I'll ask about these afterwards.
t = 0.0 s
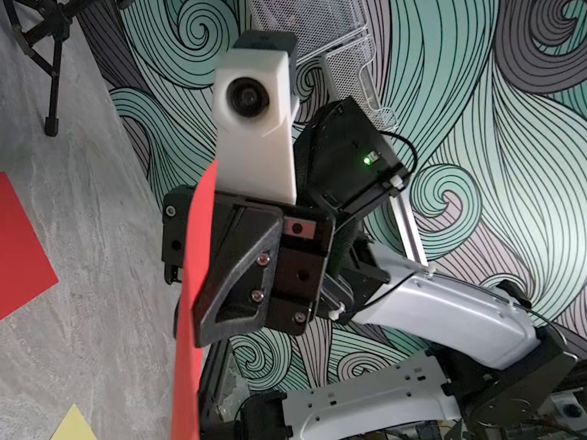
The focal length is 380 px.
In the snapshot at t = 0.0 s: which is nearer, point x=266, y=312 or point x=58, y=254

Point x=266, y=312

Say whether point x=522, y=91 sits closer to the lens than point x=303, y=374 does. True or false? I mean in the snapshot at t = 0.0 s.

True

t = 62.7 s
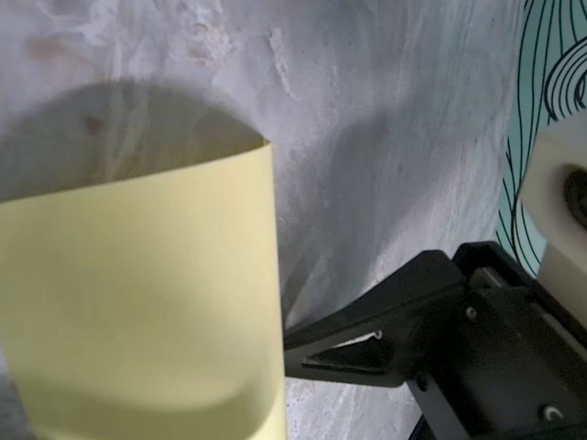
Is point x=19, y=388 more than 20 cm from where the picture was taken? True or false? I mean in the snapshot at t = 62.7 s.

False

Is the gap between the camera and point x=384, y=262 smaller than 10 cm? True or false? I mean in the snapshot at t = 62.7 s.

False

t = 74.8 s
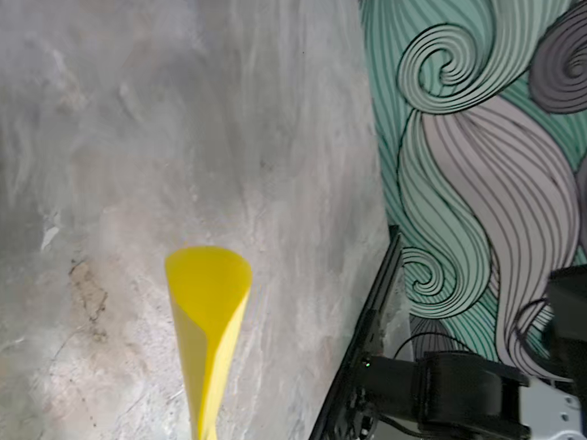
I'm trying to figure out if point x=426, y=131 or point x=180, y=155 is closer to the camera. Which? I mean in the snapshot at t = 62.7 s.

Point x=180, y=155

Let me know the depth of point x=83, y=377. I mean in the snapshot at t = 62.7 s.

8.2 cm

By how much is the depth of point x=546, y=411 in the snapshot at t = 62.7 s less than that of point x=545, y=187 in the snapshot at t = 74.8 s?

50.7 cm

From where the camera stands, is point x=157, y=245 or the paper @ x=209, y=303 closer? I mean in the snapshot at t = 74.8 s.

The paper @ x=209, y=303

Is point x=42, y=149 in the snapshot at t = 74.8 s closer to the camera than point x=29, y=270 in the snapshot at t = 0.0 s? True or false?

True

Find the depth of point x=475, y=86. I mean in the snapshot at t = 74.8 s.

63.3 cm

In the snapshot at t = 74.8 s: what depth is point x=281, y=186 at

34.2 cm

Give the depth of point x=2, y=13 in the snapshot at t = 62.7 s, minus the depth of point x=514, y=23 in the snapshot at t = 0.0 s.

-67.2 cm

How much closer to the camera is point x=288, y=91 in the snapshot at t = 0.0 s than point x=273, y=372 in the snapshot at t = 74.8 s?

10.8 cm

